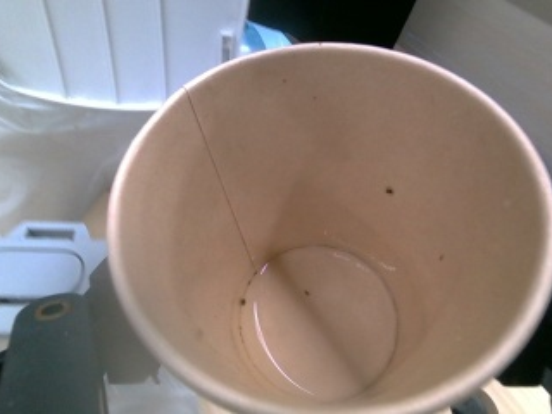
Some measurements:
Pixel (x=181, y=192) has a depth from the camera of 9.6 cm.
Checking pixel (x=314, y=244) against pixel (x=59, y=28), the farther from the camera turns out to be pixel (x=59, y=28).
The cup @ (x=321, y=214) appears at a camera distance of 16.3 cm.
